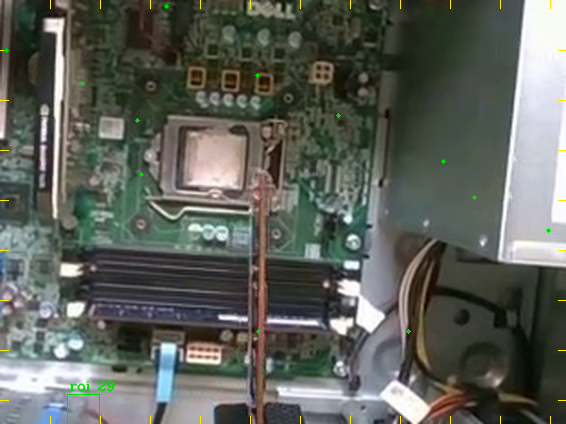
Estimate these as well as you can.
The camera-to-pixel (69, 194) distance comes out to 35.5 cm.
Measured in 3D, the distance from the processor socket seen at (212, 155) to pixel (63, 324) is 12.5 cm.
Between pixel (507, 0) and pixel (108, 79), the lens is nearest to pixel (507, 0).
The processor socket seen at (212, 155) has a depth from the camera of 38.3 cm.
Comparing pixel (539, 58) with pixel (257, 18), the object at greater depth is pixel (257, 18).
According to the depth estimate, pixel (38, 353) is 38.2 cm from the camera.
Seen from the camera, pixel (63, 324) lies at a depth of 38.3 cm.
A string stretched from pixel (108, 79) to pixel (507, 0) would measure 20.4 cm.
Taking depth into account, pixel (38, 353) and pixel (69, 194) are 9.5 cm apart.
